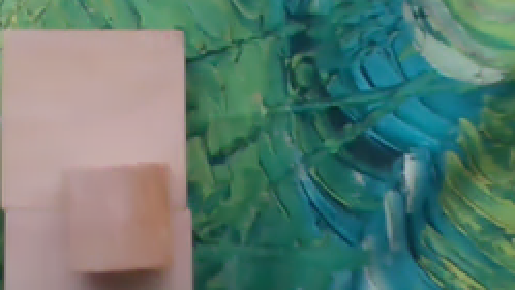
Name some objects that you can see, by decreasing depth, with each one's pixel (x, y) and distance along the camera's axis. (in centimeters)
flat wooden block: [69, 98], 30.7 cm
flat wooden block: [118, 216], 27.5 cm

